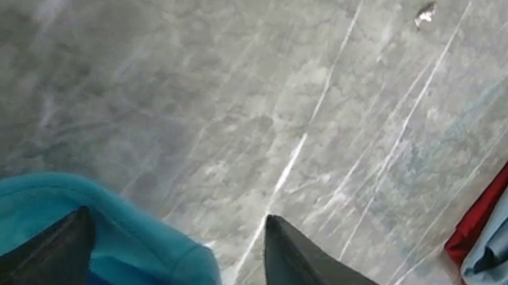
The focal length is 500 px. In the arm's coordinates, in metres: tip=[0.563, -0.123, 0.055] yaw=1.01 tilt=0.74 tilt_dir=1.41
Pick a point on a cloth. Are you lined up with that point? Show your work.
Cloth: at (495, 257)
Where the gripper would land, going straight down: (176, 223)
Offset right in the image ≈ 0.371 m
Offset up in the image ≈ -0.246 m
Image right, in the arm's axes = (cos(yaw), sin(yaw)) = (cos(1.01), sin(1.01)) = (0.532, 0.847)
Image up, in the arm's axes = (-sin(yaw), cos(yaw)) = (-0.847, 0.532)
Move = offset right × image right + offset up × image up = 0.371 × (0.532, 0.847) + (-0.246) × (-0.847, 0.532) = (0.406, 0.183) m
New position = tip + move = (0.563, -0.123) + (0.406, 0.183) = (0.969, 0.060) m
Distance to move = √(0.406² + 0.183²) = 0.445 m
Lined up (within 0.02 m)? 0.445 ≥ 0.02, so no
